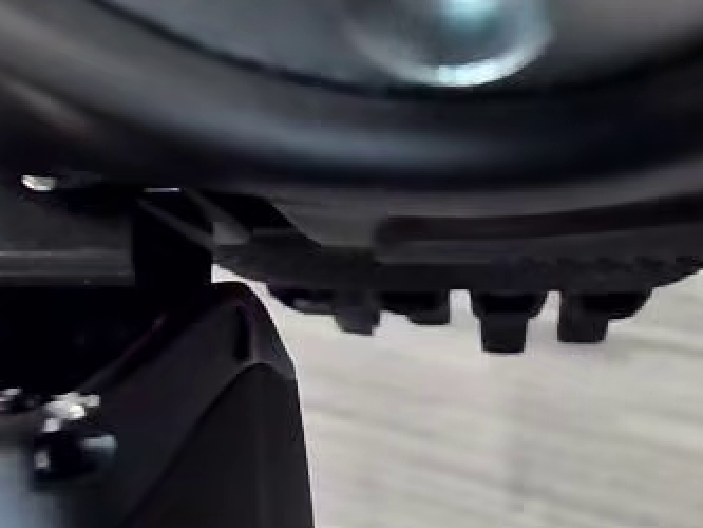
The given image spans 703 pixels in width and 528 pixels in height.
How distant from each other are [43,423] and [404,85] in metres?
0.038

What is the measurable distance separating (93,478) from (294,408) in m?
0.035

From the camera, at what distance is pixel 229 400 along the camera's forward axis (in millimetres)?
65

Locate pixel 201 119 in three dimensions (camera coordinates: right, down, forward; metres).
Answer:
(-0.012, -0.011, 0.054)

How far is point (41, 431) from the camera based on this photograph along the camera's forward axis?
0.159 feet

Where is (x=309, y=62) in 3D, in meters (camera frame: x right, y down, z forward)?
(-0.003, -0.015, 0.053)

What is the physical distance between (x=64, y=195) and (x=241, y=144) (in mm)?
19

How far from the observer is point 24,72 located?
5.4 centimetres

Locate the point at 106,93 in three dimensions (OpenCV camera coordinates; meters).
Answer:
(-0.019, -0.013, 0.054)

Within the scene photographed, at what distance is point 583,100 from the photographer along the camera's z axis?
0.175 feet

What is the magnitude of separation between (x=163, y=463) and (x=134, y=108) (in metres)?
0.029

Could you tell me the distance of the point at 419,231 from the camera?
0.223 feet

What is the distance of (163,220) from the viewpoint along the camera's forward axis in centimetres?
6.4

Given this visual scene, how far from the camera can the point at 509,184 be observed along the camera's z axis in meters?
0.056

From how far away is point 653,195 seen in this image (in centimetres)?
6.0

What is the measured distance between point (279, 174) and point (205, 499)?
31 mm

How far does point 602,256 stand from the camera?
0.072 metres
